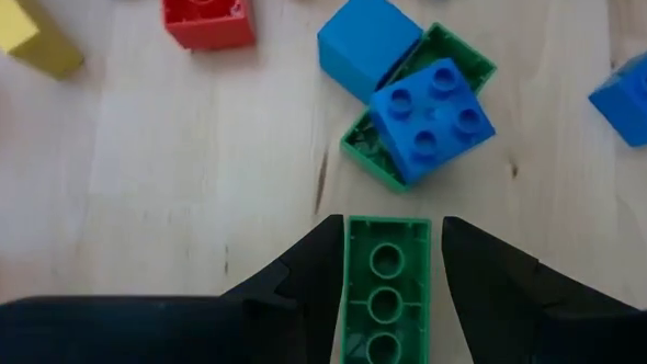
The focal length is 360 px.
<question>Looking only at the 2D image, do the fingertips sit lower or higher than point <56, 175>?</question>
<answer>In the 2D image, the fingertips appear lower than point <56, 175>.</answer>
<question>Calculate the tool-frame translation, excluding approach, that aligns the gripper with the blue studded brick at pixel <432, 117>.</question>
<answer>The alignment correction needed for the blue studded brick at pixel <432, 117> in the gripper's frame is 1.7 cm right and 3.1 cm up.</answer>
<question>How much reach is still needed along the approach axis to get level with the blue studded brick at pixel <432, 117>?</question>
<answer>Moving straight along its axis, the tool tip reaches the level of the blue studded brick at pixel <432, 117> after 2.0 cm.</answer>
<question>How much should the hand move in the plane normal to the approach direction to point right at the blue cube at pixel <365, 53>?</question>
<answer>Aligning the claw with the blue cube at pixel <365, 53> in the gripper's frame takes 0.5 cm left and 5.1 cm up.</answer>
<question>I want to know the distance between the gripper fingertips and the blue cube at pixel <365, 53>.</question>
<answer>The separation between the fingertips and the blue cube at pixel <365, 53> measures 6.7 cm.</answer>
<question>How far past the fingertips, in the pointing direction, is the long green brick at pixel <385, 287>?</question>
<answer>Only counting the approach direction, the long green brick at pixel <385, 287> is forward of the fingertip plane by 1.0 cm.</answer>
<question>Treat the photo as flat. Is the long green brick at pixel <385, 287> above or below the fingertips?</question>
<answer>The long green brick at pixel <385, 287> appears below the fingertips in the photo.</answer>
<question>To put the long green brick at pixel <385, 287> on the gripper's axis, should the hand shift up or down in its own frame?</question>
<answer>In the tool frame, pointing straight at the long green brick at pixel <385, 287> requires the gripper to move down.</answer>
